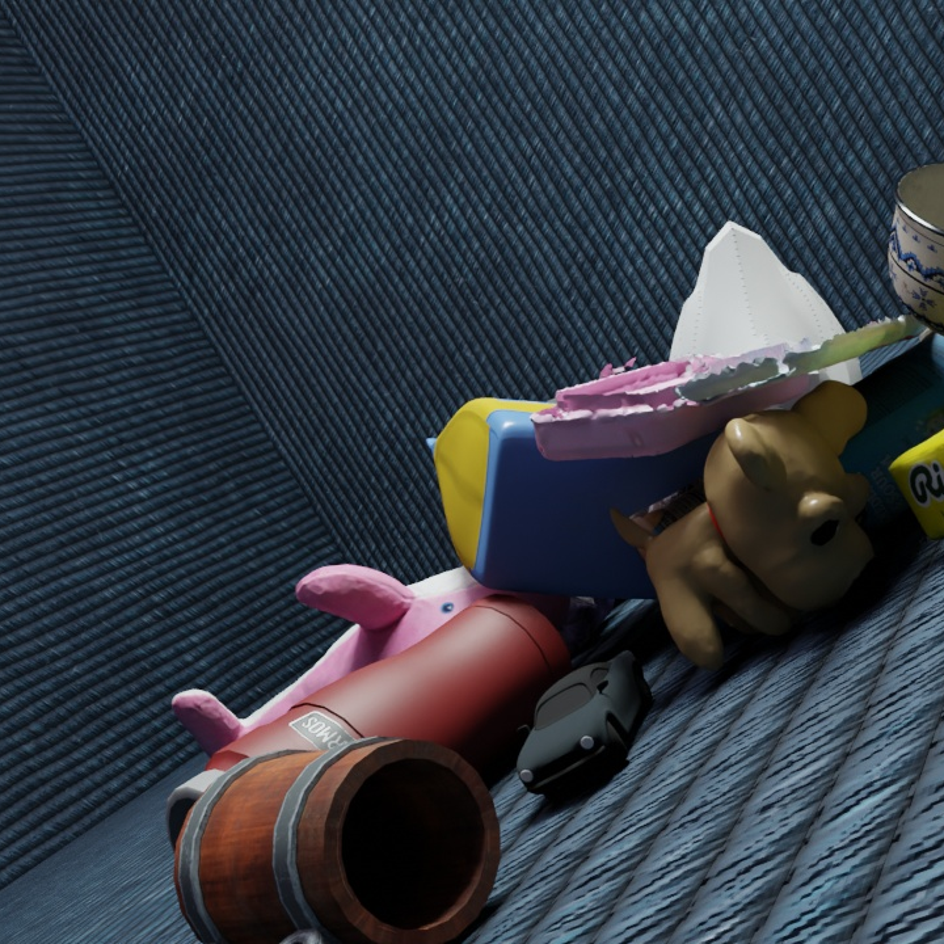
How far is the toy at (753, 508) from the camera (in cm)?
51.4
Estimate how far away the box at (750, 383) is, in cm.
59.3
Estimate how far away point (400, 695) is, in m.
0.543
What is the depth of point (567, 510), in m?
0.687
